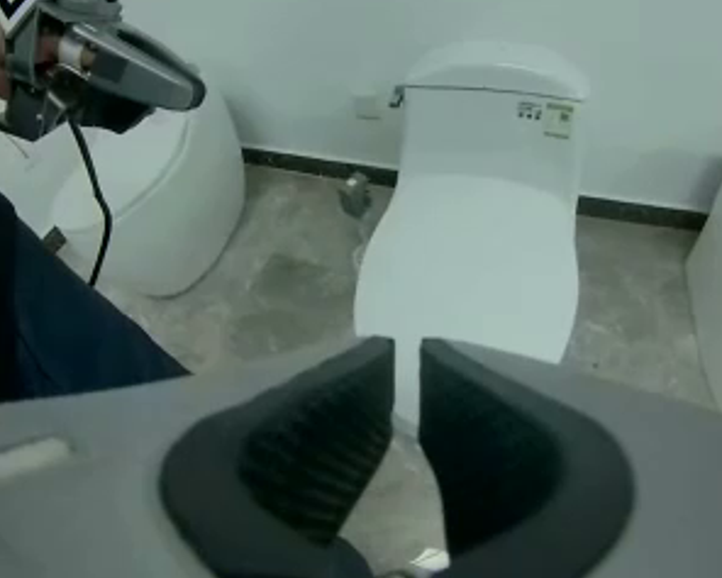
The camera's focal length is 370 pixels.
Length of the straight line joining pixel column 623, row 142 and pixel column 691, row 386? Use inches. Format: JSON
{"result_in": 27.9}
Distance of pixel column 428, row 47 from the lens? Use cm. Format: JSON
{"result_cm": 84.3}
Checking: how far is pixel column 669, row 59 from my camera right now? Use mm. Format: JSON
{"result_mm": 597}
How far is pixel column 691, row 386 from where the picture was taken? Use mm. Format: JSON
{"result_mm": 789}
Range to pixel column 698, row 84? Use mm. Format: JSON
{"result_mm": 610}
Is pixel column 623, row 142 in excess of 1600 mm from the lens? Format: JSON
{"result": false}
